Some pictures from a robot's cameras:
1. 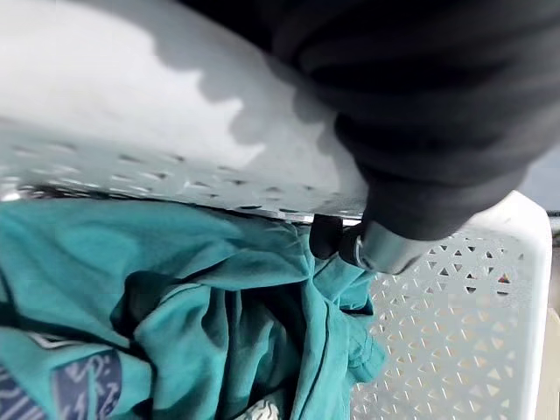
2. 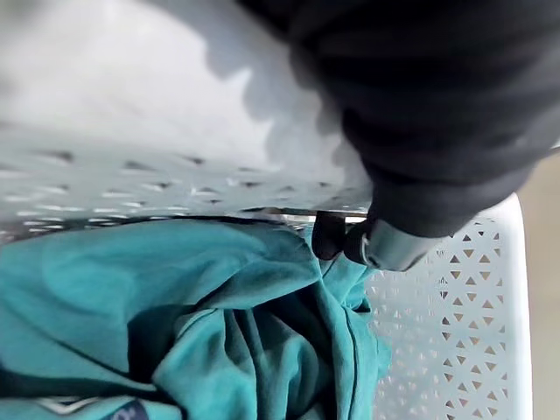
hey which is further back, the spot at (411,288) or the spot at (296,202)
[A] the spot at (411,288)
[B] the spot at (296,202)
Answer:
[A] the spot at (411,288)
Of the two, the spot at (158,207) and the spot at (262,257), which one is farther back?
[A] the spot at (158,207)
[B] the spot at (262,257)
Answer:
[B] the spot at (262,257)
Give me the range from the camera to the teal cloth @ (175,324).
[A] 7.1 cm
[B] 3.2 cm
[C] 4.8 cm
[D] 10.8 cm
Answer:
[D] 10.8 cm
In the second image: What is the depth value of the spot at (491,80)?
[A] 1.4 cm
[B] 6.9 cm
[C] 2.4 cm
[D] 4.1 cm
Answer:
[D] 4.1 cm
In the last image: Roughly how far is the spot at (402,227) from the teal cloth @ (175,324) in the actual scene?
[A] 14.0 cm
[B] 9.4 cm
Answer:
[B] 9.4 cm
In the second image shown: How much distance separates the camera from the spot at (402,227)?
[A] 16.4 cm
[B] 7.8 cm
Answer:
[B] 7.8 cm
